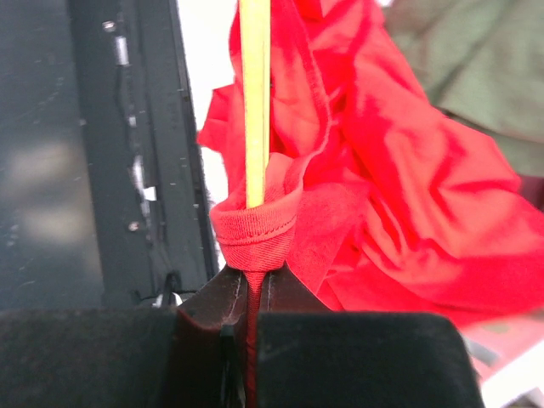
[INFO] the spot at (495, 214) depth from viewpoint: 11 in.
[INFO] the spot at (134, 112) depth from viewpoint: 15 in.
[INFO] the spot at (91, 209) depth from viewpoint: 15 in.
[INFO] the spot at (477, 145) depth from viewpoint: 10 in.
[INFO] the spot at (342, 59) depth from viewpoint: 12 in.
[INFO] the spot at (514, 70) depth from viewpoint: 9 in.
